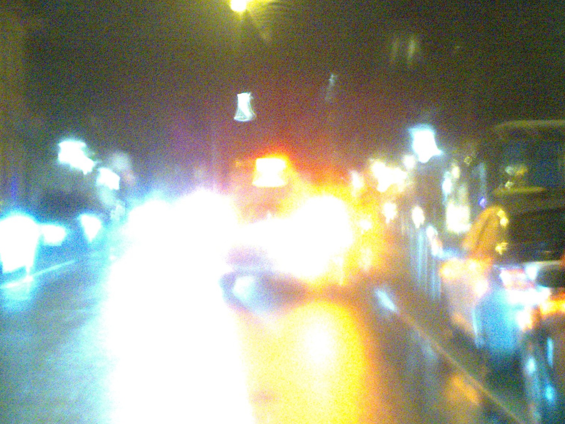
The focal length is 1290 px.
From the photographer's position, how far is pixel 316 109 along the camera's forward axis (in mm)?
60368

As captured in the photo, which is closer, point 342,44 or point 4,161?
point 4,161

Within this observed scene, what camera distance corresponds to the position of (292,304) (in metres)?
18.1

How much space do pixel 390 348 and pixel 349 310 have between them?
4.75m

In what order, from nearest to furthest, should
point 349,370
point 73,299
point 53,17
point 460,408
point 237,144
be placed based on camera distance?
point 460,408 < point 349,370 < point 73,299 < point 53,17 < point 237,144

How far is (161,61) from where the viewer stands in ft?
203

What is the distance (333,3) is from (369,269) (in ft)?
137

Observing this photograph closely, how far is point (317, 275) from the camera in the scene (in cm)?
1823

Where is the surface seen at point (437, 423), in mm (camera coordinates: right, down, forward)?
(1029, 1395, 8565)

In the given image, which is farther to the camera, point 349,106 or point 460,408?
point 349,106

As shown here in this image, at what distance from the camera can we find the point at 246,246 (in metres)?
18.3

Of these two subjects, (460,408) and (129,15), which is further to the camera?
(129,15)

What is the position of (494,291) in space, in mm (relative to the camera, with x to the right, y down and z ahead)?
(1603, 595, 9724)

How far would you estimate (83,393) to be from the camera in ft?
31.6

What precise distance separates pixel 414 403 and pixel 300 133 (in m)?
52.0

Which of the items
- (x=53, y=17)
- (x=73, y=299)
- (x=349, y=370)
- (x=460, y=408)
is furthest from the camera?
(x=53, y=17)

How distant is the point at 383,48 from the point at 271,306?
44.8 metres

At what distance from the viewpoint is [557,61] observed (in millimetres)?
31363

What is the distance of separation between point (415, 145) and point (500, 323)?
4241cm

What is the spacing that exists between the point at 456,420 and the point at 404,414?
521mm

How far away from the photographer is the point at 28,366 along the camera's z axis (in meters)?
11.1

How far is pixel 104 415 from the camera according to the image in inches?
345

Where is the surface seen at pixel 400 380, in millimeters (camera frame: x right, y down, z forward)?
(958, 1363, 10486)
